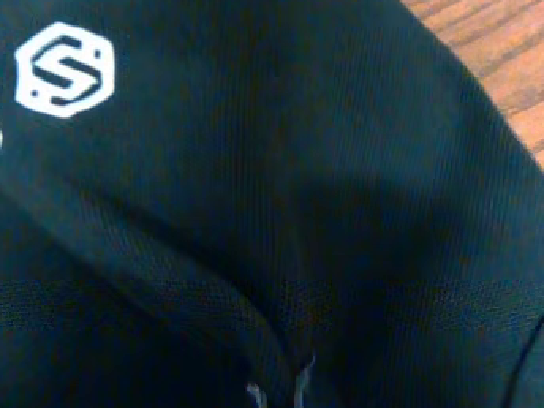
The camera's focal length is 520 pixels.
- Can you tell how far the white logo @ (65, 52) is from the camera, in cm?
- 11.9 cm
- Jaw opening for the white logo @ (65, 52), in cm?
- 2.2 cm
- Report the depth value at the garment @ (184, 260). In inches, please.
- 4.3 in
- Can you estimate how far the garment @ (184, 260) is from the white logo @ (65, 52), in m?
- 0.057 m
